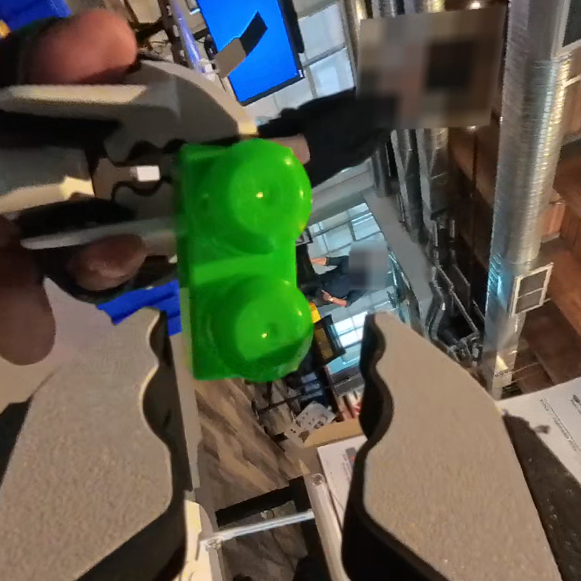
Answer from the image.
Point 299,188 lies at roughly 12.2 centimeters from the camera.
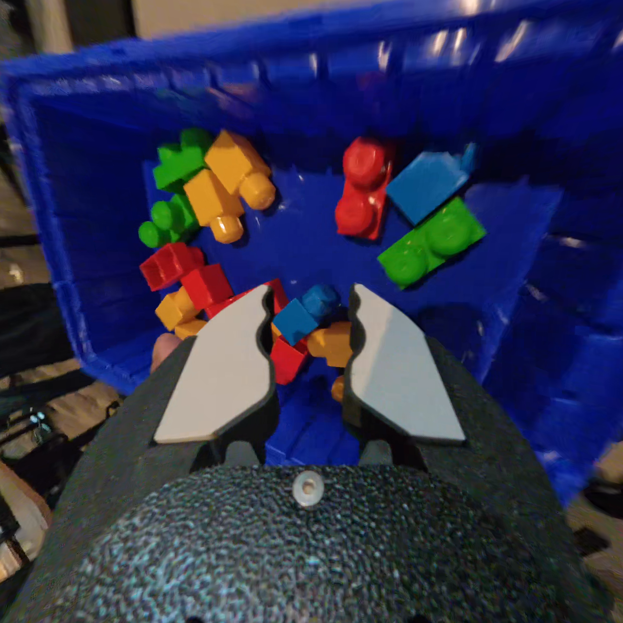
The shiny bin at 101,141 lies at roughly 25.6 centimeters from the camera.
